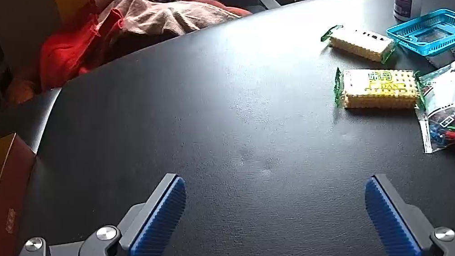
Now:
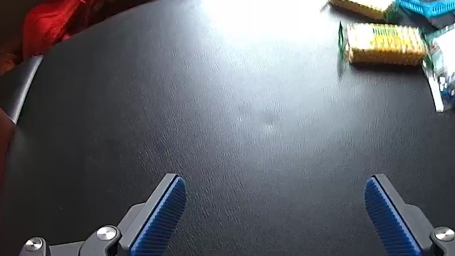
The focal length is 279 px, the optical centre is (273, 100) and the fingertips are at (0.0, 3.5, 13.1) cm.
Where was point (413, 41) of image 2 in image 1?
[406, 84]
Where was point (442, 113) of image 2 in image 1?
[430, 154]
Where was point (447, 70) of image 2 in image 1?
[438, 112]
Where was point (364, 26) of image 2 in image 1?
[359, 71]
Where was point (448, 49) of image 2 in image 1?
[441, 91]
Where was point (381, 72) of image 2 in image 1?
[375, 116]
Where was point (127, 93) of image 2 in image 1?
[140, 131]
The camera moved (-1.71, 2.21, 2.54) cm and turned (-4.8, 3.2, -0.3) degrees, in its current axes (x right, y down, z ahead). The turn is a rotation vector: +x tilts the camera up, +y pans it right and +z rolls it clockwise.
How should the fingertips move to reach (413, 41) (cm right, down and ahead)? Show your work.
Match in image 1: (406, 84)
Lens distortion: too large to triangulate
Estimated depth: about 27.6 cm
Right of the camera: about 15.4 cm
Down from the camera: about -6.5 cm
From the fingertips = (right, down, depth) - fingertips = (15.4, -6.5, 27.6) - (0.0, 3.5, 13.1) = (15.4, -10.0, 14.5) cm
Between the fingers? no
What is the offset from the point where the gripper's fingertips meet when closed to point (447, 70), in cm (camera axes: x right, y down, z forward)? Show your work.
Match in image 1: (438, 112)
Lens distortion: too large to triangulate
Estimated depth: about 24.7 cm
Right of the camera: about 17.9 cm
Down from the camera: about -3.1 cm
From the fingertips = (right, down, depth) - fingertips = (17.9, -3.1, 24.7) - (0.0, 3.5, 13.1) = (17.9, -6.6, 11.6) cm
Between the fingers? no
